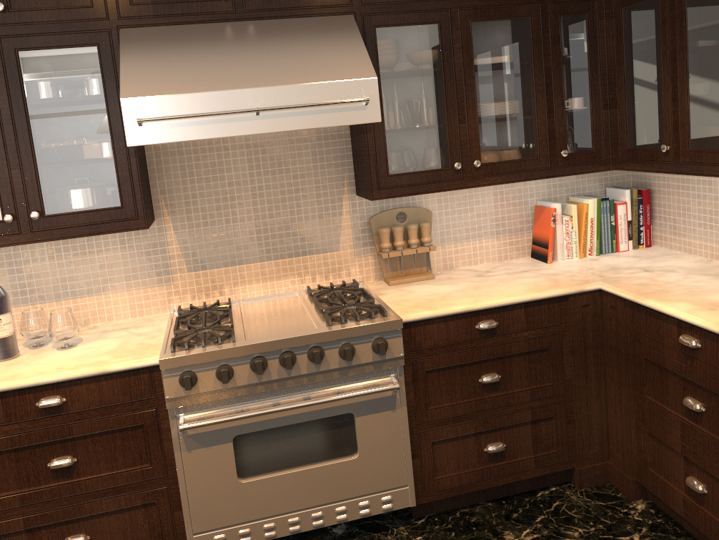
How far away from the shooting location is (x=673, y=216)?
3.07 m

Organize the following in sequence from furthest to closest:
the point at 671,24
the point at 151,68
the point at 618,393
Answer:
the point at 618,393 > the point at 671,24 > the point at 151,68

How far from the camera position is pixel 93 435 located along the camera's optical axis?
7.75ft

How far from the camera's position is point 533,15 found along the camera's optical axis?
273cm

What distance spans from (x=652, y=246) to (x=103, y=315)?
2.69 m

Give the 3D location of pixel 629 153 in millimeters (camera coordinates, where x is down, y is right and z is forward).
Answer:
(-532, 1234, 2847)

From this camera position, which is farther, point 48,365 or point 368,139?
point 368,139

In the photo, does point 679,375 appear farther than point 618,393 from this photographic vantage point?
No

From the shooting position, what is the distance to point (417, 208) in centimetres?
303

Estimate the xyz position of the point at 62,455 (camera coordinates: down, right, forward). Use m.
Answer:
(0.66, -1.07, 2.35)

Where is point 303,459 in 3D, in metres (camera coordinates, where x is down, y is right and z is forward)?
(0.74, -0.22, 2.56)

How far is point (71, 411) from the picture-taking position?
232cm

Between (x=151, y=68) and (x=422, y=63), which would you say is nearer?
(x=151, y=68)

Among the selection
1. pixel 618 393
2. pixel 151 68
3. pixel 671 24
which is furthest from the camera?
pixel 618 393

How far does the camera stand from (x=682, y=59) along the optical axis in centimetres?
242

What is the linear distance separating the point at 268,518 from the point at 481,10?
2.28m

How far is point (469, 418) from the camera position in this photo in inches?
106

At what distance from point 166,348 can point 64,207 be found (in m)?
0.69

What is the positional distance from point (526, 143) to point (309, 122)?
3.58 ft

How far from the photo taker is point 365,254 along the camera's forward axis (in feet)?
10.1

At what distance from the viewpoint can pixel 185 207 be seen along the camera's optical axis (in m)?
2.85

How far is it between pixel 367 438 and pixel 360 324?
1.58 feet

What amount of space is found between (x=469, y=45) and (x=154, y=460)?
6.93 ft
